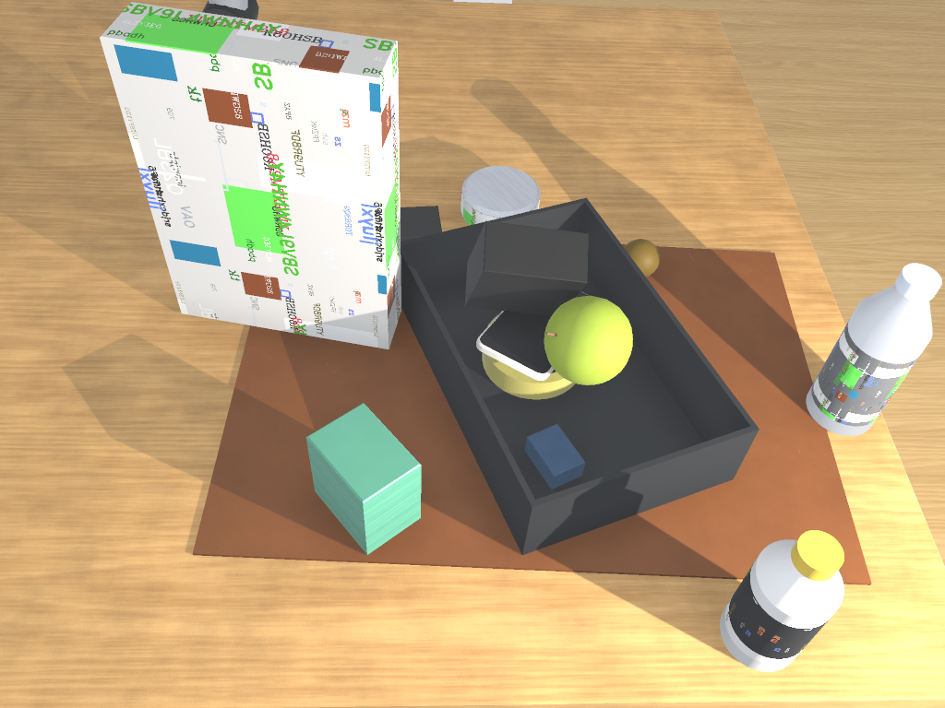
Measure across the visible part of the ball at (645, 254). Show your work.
Physical size ≈ 3.6 cm
Edge pixels: (634, 239), (655, 268)
Size in pixels = sqrt((655 - 634)^2 + (268 - 239)^2) = 36 px
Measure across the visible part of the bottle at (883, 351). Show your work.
Physical size ≈ 6.1 cm
Edge pixels: (845, 326), (910, 369)
Size in pixels = sqrt((910 - 845)^2 + (369 - 326)^2) = 78 px
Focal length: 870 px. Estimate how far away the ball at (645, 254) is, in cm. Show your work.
Depth = focal length * physical size / size in pixels = 870 * 3.6 / 36 = 87.0 cm
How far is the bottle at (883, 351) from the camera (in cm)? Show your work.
Depth = focal length * physical size / size in pixels = 870 * 6.1 / 78 = 68.0 cm
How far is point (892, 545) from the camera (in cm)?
72.1
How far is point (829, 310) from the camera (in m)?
0.894
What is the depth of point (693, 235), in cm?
95.7
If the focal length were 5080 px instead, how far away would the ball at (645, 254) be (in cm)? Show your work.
Depth = focal length * physical size / size in pixels = 5080 * 3.6 / 36 = 508.0 cm
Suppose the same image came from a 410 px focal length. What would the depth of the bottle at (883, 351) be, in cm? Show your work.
Depth = focal length * physical size / size in pixels = 410 * 6.1 / 78 = 32.1 cm
